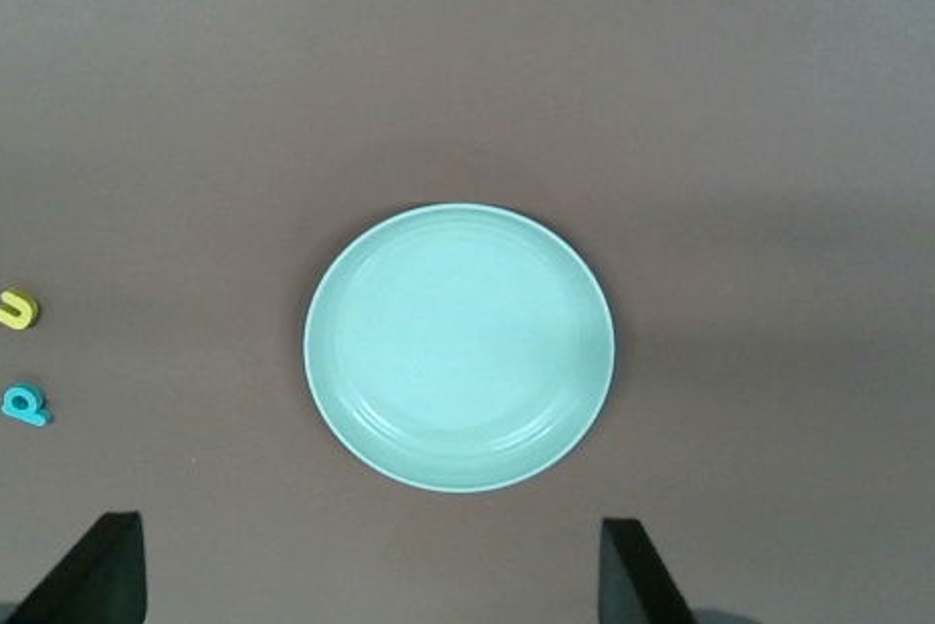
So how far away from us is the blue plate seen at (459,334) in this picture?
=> 51.7 cm or so.
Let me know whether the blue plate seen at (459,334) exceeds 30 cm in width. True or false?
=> false
